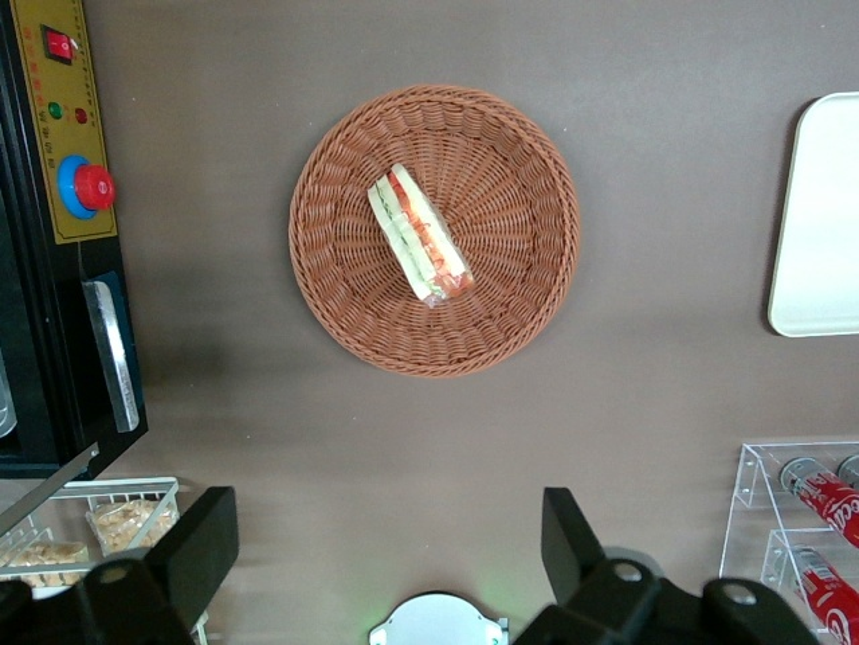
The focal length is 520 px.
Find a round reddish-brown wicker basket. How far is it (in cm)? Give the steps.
Position in the image: (487, 167)
Opposite edges: (424, 375), (444, 86)
Size in the image = √((444 − 424)² + (375 − 86)²) = 290 px
Actual size ≈ 29.0 cm
Depth = focal length × actual size / size in the image = 520 × 29.0 / 290 = 52.0 cm
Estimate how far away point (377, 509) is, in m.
0.688
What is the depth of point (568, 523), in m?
0.125
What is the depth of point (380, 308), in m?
0.589
